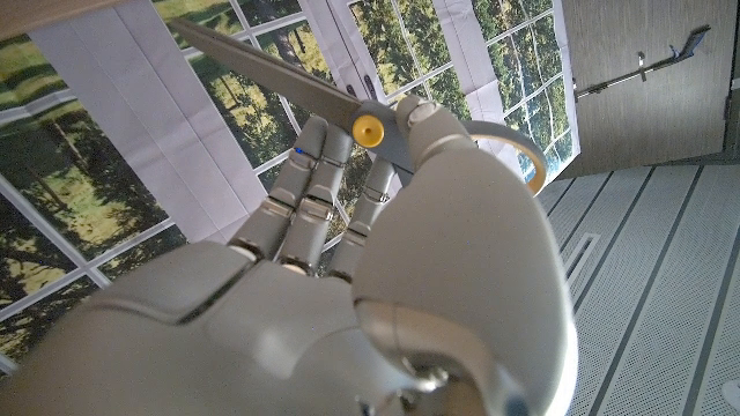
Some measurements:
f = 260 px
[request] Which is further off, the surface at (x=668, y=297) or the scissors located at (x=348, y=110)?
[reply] The surface at (x=668, y=297)
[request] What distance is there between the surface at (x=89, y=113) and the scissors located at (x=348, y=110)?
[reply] 48.2 cm
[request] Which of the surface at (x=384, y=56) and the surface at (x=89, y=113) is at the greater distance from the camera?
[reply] The surface at (x=384, y=56)
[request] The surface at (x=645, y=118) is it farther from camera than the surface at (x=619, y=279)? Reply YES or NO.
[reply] YES
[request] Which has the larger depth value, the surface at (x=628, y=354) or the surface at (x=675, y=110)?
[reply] The surface at (x=675, y=110)
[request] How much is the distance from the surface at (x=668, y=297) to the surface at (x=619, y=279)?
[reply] 17.6 cm
